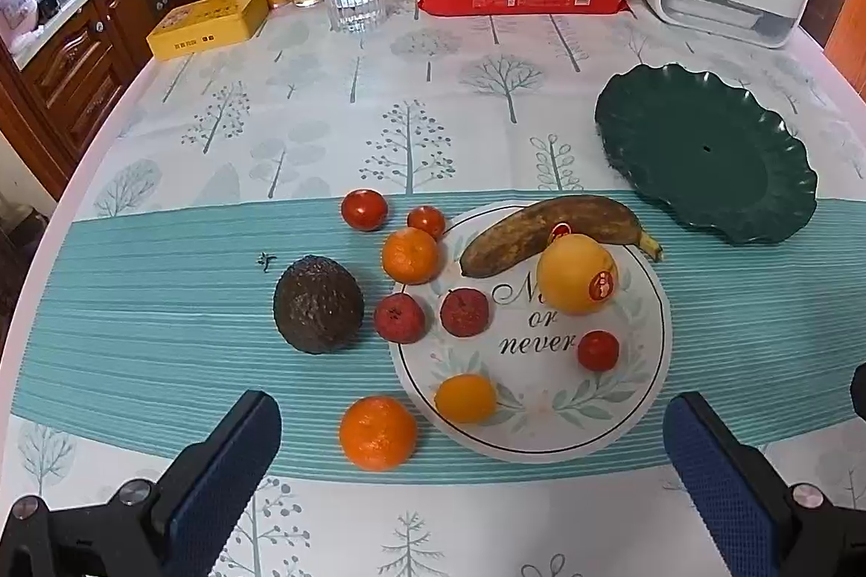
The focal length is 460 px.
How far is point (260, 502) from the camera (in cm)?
24.8
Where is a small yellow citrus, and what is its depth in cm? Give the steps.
Location: (466, 399)
Edges: (435, 404), (499, 394)
Size in pixels = √((499 − 435)² + (404 − 394)²) = 65 px
Physical size ≈ 3.9 cm
Depth = focal length × physical size / size in pixels = 460 × 3.9 / 65 = 27.6 cm
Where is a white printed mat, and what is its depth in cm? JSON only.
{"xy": [544, 432], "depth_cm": 27.6}
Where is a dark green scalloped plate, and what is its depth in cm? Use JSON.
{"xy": [708, 153], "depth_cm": 39.8}
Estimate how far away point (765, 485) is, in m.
0.07
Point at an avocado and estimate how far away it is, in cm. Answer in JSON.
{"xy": [319, 306], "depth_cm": 26.5}
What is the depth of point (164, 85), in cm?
50.9
